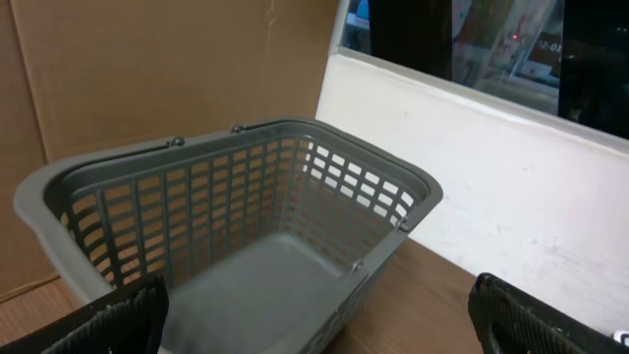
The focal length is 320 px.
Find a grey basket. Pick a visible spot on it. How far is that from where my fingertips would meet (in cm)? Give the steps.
Where the fingertips would meet: pixel (313, 290), depth ≈ 9.5 cm
Grey basket: pixel (155, 206), depth ≈ 40.2 cm
Forward = object depth - fingertip depth = 40.2 - 9.5 = 30.7 cm
Right of the fingertips ≈ -20.3 cm
Down from the fingertips ≈ 0.4 cm
Distance = √(forward² + right² + down²) = √(30.7² + (-20.3)² + 0.4²) = 36.8 cm
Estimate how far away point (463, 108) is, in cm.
66.0
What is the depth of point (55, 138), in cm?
41.7
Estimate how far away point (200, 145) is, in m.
0.417
